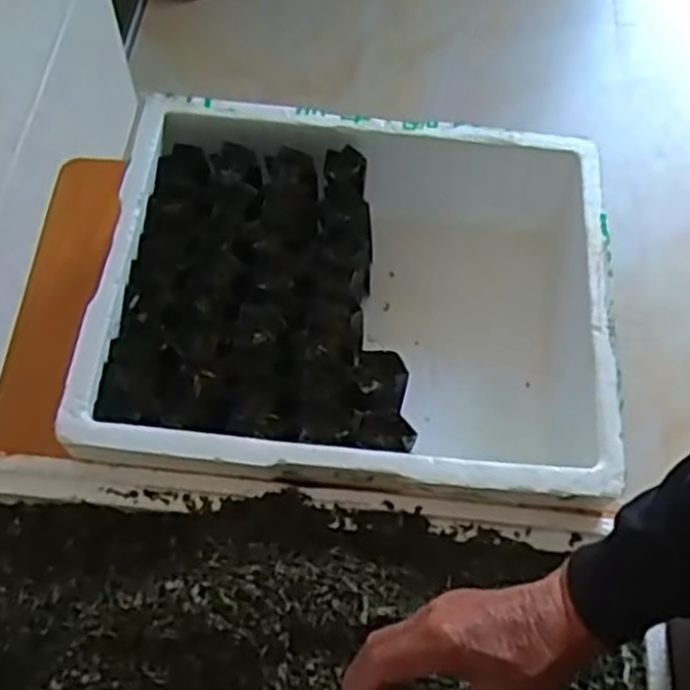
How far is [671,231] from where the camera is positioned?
60.36 inches

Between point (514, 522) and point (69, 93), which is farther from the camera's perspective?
point (69, 93)

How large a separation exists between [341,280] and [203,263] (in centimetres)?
12.7

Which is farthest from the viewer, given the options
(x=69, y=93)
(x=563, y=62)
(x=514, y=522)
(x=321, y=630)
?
(x=563, y=62)

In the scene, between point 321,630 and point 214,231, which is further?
point 214,231

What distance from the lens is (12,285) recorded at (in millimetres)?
1061

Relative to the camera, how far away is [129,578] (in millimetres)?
625

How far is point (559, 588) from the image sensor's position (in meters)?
0.463

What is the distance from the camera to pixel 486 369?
81.5 cm

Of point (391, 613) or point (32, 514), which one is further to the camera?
point (32, 514)

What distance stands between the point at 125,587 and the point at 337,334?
0.886 ft

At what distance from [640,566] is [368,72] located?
4.904 ft

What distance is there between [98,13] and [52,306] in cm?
63.8

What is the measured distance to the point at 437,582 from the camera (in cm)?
63.3

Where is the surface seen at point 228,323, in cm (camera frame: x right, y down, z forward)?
(-10.3, -1.9, 69.2)

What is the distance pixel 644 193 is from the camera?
155.7 cm

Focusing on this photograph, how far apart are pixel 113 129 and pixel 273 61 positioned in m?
0.523

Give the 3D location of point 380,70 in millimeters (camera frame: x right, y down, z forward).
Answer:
(80, -620, 1728)

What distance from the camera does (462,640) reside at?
1.503 ft

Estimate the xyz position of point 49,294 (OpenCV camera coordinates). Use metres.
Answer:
(-0.323, -0.056, 0.856)

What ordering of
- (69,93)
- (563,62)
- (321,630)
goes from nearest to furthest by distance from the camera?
(321,630)
(69,93)
(563,62)

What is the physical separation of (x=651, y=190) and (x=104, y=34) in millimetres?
1084

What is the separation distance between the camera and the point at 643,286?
1.460 metres
